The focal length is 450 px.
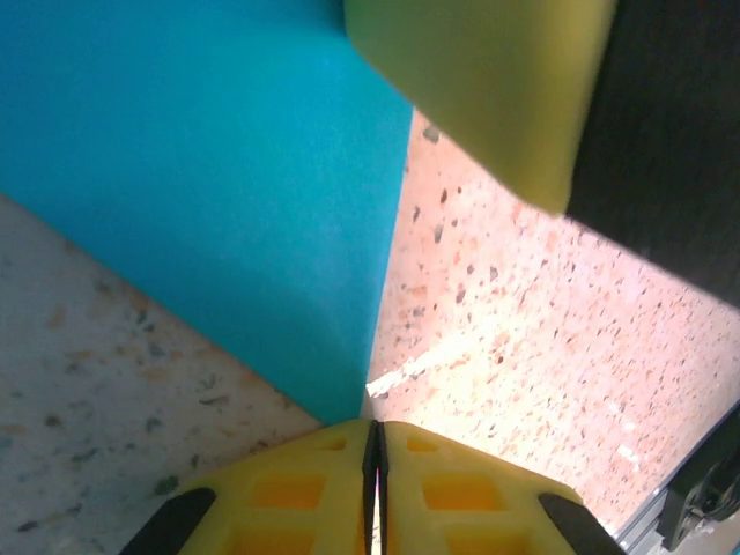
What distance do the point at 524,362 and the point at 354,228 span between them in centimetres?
7.0

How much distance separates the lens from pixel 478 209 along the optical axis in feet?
0.287

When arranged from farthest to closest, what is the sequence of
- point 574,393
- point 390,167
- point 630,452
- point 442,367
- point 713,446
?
point 713,446 > point 630,452 > point 574,393 > point 442,367 > point 390,167

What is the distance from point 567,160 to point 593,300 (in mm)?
105

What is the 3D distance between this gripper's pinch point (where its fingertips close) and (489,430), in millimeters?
42

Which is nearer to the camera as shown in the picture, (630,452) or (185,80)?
(185,80)

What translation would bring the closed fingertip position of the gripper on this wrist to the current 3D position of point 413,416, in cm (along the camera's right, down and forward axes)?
(0.8, -0.3, 0.6)

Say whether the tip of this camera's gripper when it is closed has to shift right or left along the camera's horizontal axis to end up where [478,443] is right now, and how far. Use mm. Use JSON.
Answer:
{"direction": "right", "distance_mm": 28}

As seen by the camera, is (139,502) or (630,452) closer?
(139,502)

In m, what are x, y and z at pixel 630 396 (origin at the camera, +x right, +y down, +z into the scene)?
(0.101, 0.046, 0.173)

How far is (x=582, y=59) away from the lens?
0.032m

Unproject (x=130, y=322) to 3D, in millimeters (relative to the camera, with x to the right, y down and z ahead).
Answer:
(-31, 6, 58)

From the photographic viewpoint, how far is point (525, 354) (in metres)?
0.117

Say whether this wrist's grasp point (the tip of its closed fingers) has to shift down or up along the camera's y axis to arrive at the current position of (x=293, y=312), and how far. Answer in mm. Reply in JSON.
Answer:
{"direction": "up", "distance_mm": 29}

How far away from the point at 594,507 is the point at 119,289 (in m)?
0.218

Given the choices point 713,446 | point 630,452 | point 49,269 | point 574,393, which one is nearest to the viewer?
point 49,269

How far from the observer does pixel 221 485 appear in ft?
0.212

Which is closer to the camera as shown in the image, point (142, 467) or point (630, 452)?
point (142, 467)

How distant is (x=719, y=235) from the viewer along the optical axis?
3.4 cm

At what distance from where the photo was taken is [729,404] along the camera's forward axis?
276 mm

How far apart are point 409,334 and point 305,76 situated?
0.167 feet

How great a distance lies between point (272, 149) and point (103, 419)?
43 mm

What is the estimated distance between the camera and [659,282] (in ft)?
0.493

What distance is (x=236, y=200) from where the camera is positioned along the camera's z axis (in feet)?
0.198

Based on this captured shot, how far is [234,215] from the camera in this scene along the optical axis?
0.200ft

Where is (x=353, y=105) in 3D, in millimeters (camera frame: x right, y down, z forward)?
(-2, -25, 64)
